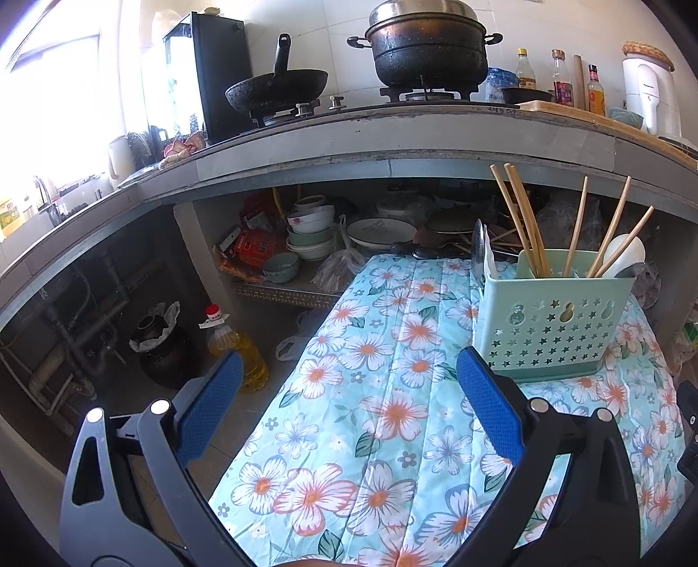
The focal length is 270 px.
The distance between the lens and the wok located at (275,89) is 0.511 m.
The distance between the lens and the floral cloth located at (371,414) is 0.250 m.
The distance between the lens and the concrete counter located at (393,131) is 0.335 m.
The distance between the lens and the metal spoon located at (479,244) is 0.238 m.
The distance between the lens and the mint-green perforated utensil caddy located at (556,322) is 0.205 m.
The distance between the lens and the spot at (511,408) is 0.065 m.
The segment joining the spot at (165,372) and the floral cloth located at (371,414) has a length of 0.878 m.
